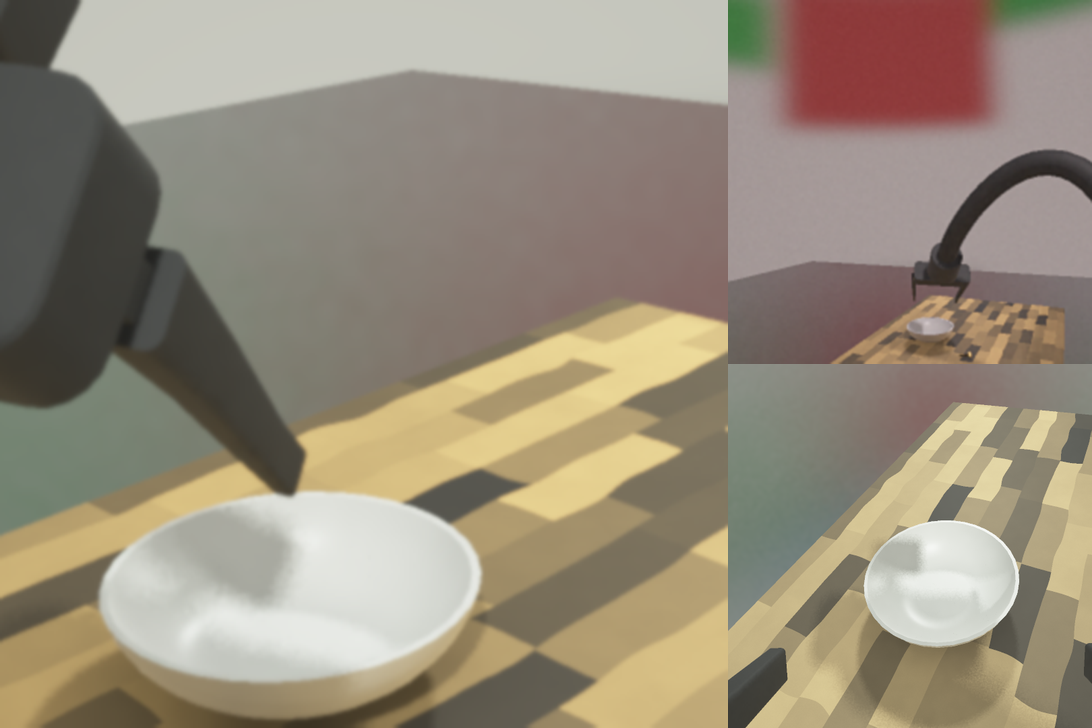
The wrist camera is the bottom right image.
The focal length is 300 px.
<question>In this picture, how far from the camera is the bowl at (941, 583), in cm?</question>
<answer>31.2</answer>
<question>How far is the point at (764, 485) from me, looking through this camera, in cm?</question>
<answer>192.5</answer>
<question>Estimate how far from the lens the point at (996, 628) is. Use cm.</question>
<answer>27.3</answer>
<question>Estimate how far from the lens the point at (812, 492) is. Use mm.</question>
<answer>1790</answer>
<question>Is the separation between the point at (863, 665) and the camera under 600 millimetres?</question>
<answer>Yes.</answer>
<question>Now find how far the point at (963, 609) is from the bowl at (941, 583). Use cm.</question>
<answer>3.8</answer>
